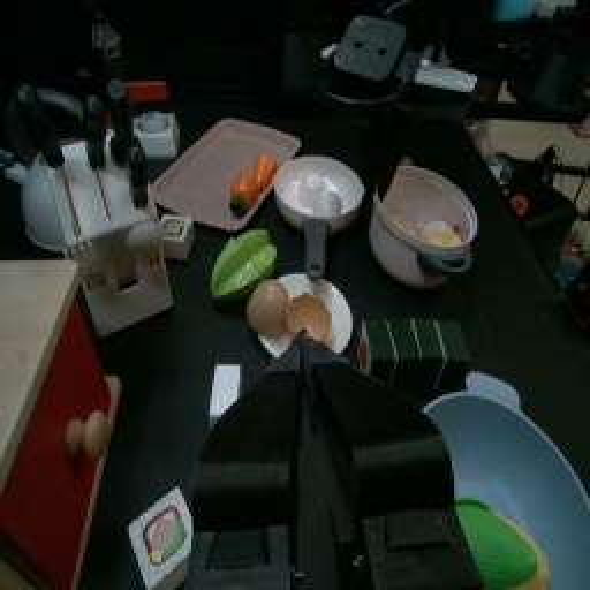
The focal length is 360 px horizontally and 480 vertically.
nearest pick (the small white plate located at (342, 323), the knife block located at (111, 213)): the knife block
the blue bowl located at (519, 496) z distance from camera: 11 inches
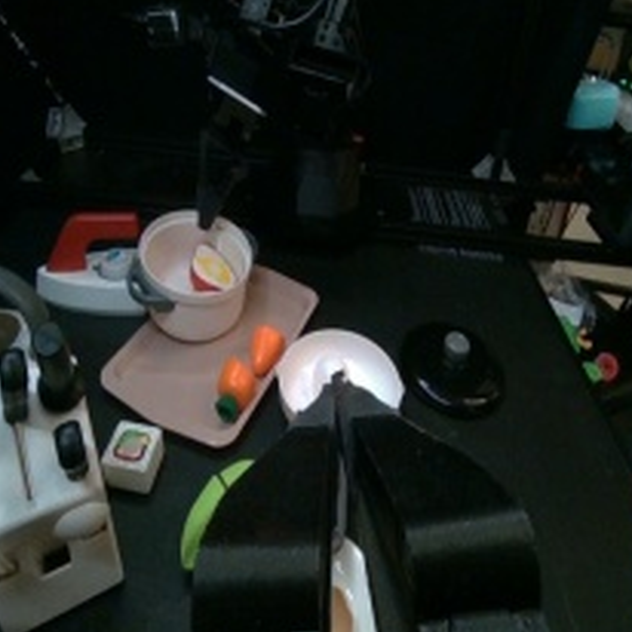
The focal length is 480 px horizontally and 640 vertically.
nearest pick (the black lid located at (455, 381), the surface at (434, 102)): the black lid located at (455, 381)
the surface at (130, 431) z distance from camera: 16 inches
